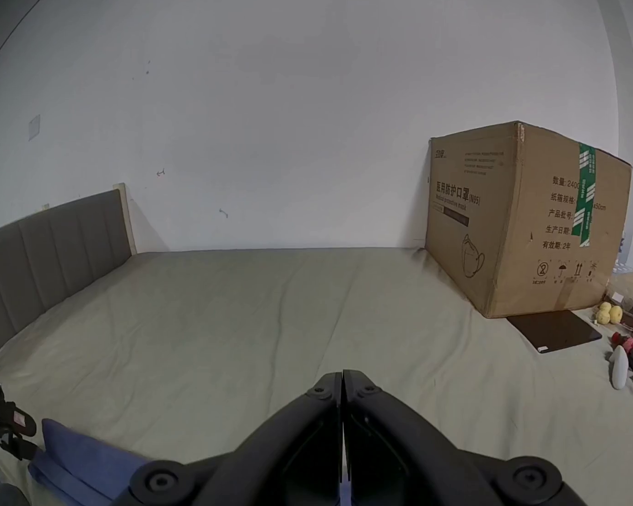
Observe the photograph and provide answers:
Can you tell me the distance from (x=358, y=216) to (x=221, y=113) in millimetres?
755

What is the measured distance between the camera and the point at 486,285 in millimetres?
573

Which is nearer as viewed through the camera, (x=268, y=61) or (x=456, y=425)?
(x=456, y=425)

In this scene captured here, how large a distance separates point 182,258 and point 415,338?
99.5 centimetres

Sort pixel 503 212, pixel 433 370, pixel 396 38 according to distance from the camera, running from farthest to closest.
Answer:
pixel 396 38 → pixel 503 212 → pixel 433 370

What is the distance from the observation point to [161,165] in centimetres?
107.8

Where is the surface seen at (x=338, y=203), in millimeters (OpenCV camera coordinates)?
(93, -209, 1090)

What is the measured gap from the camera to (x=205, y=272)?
2.978 ft

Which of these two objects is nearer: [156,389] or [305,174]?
[156,389]

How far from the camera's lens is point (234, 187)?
1097 millimetres

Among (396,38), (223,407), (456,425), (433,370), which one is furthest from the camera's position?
(396,38)

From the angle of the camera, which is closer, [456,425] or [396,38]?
[456,425]

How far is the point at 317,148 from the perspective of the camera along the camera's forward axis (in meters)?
1.021

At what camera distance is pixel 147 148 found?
1.052m

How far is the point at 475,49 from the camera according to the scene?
777mm

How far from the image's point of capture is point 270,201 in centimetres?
110.8

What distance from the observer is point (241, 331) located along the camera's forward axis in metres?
0.567

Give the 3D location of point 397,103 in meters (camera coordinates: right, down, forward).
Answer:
(0.315, -0.621, 0.927)

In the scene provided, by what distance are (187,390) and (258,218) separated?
2.757ft

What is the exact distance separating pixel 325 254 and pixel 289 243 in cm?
20.2

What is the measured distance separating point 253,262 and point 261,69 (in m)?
0.808

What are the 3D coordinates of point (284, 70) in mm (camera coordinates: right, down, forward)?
(-153, -756, 916)

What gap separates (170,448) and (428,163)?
120.7cm
